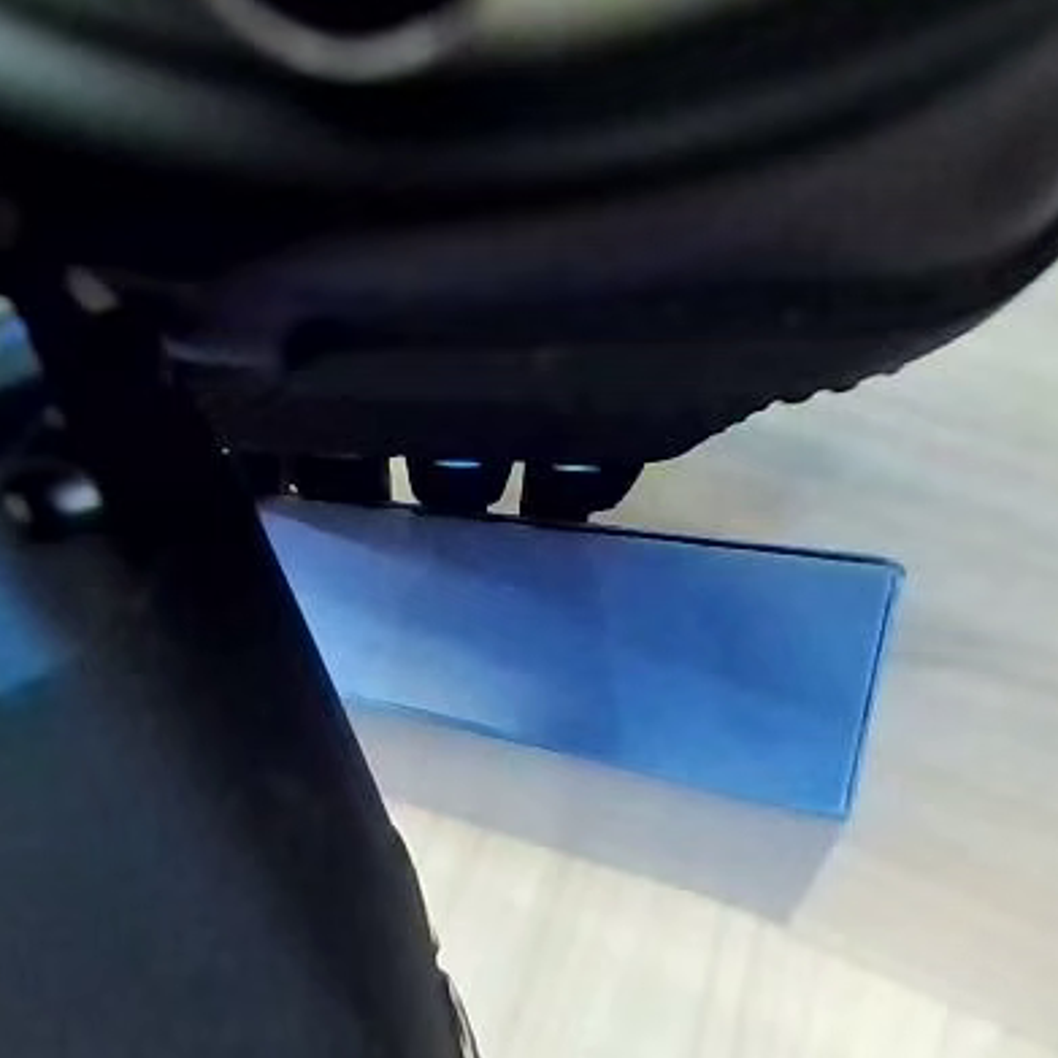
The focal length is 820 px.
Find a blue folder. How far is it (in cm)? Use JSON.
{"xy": [645, 658], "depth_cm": 10.9}
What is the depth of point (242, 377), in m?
0.064
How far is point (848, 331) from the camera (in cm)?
6.0
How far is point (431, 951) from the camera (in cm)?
8.2
